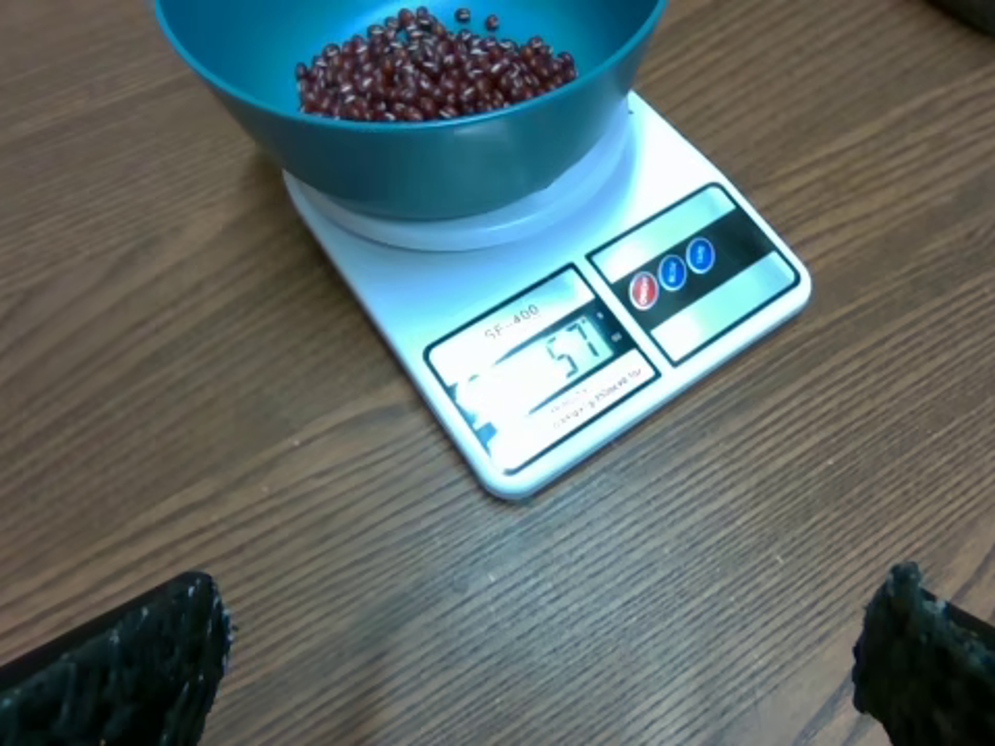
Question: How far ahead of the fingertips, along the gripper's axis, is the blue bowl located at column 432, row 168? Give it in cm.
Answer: Roughly 13.0 cm.

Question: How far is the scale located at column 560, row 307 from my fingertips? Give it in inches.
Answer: Roughly 6.5 in.

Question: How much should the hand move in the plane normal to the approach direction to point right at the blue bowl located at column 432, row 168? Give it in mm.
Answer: 35 mm left, 40 mm up.

